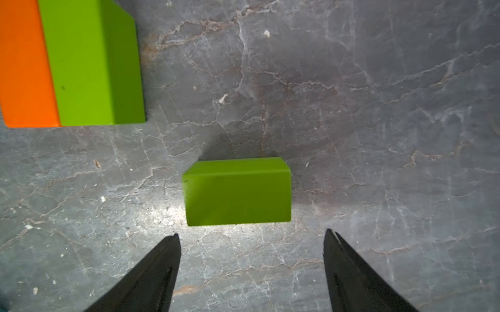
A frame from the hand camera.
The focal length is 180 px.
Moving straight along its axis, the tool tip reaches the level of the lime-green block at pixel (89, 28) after four centimetres.
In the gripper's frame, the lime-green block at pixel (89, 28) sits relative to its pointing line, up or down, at ten centimetres up.
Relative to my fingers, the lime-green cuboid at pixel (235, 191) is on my left.
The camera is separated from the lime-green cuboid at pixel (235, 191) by ten centimetres.
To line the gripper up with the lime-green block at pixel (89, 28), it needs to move eight centimetres left.
